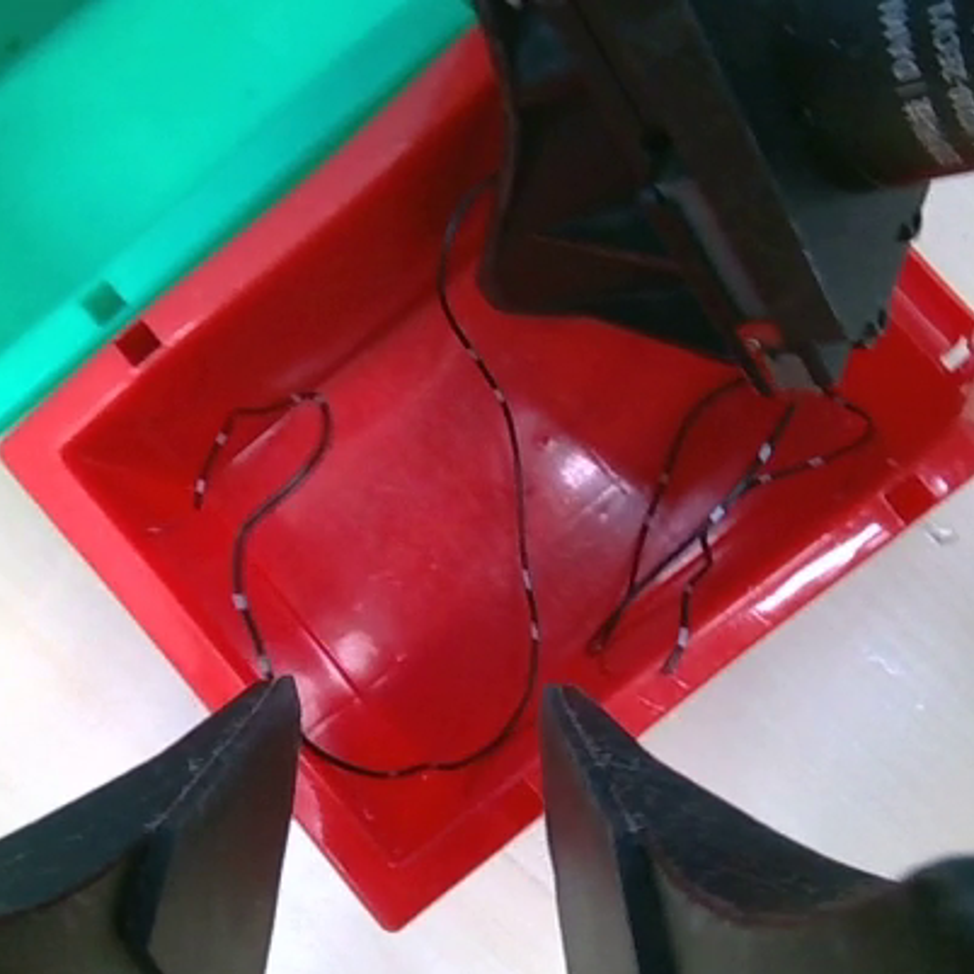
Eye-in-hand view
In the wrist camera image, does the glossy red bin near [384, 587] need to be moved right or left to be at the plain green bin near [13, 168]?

left

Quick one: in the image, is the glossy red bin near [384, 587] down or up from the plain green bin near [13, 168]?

down

